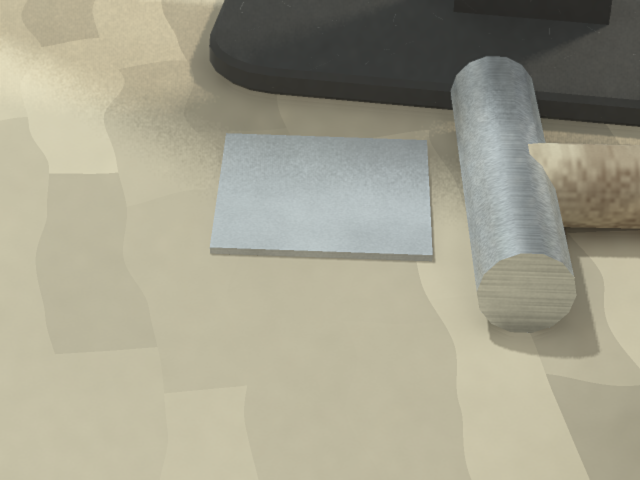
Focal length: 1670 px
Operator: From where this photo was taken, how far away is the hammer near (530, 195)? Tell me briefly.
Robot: I'd say 18.4 inches.
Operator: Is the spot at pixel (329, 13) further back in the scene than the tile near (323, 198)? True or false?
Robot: true
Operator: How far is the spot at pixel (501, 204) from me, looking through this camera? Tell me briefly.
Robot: Depth: 18.3 inches.
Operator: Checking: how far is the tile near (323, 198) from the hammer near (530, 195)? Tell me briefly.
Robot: 2.8 inches
